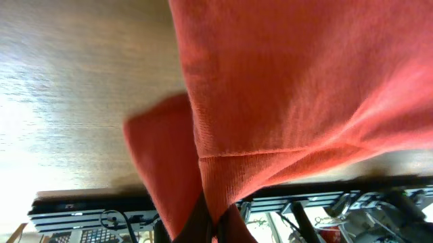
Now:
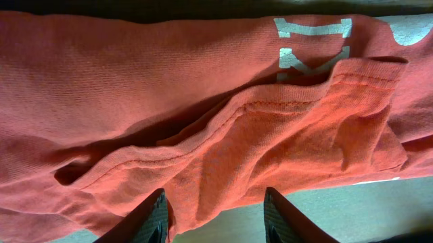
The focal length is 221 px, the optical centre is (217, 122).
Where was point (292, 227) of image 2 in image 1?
on the gripper
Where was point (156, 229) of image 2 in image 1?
on the gripper
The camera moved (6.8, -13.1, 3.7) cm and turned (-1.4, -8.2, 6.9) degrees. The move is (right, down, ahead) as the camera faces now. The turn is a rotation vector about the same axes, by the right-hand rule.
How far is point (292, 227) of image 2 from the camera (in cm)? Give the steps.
Same point in image 1: it moves with the camera, so can't triangulate
Depth by eye ≈ 6.2 cm
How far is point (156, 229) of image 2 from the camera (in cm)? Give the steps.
Same point in image 1: it moves with the camera, so can't triangulate
Depth by eye ≈ 8.0 cm
